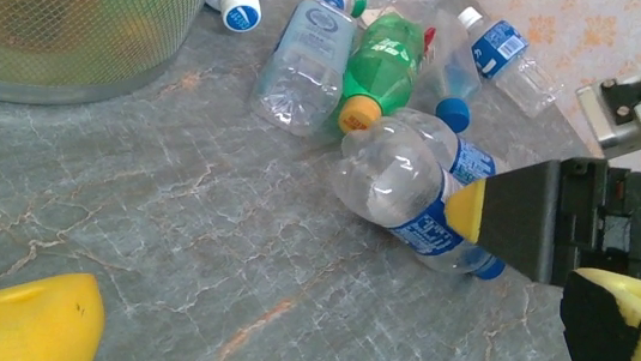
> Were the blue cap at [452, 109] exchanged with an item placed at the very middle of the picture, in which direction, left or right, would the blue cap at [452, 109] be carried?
Left.
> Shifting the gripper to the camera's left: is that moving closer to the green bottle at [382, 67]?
No.
